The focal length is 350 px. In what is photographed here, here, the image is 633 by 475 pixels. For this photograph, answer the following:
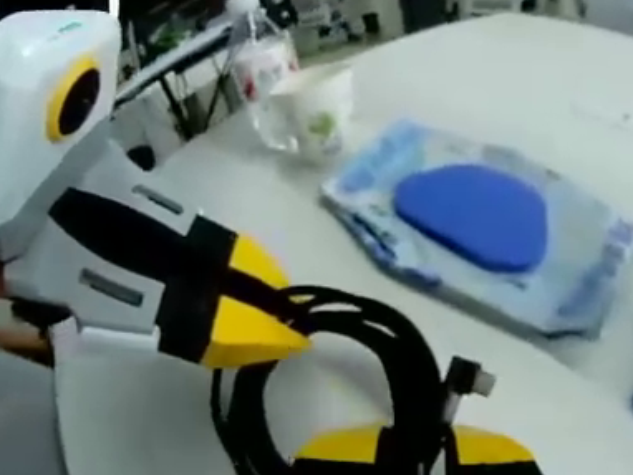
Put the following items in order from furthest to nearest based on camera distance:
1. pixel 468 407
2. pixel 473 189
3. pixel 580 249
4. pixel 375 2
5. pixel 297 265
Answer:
pixel 375 2 > pixel 297 265 > pixel 473 189 > pixel 580 249 > pixel 468 407

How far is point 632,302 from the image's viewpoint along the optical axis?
0.418 ft

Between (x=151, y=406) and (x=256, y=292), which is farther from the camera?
(x=151, y=406)

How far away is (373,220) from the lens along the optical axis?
0.737 ft

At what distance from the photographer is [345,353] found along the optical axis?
175 millimetres

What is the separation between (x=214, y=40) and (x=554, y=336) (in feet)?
1.867

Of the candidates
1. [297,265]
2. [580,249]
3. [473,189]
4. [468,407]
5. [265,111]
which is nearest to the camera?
[468,407]

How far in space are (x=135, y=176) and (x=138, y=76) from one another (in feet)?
1.535

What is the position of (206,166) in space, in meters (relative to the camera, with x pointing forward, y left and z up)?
(0.431, 0.144, 0.091)

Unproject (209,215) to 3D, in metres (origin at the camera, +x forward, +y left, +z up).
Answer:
(0.331, 0.105, 0.022)

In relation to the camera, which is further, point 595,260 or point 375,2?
point 375,2

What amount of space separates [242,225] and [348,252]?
11.0 centimetres

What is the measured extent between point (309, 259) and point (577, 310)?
0.545ft

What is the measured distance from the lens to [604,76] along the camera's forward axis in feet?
1.058

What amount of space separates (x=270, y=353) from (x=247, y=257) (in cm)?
4.3

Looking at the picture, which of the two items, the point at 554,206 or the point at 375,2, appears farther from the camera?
the point at 375,2

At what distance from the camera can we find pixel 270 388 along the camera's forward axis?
6.93 inches

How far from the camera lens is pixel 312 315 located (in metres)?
0.156

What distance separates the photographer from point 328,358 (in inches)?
6.95

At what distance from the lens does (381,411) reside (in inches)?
5.73

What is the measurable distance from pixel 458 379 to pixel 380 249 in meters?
0.113

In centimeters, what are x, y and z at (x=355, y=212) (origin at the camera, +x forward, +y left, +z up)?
(23.6, -2.6, 1.7)

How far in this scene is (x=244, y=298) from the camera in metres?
0.155
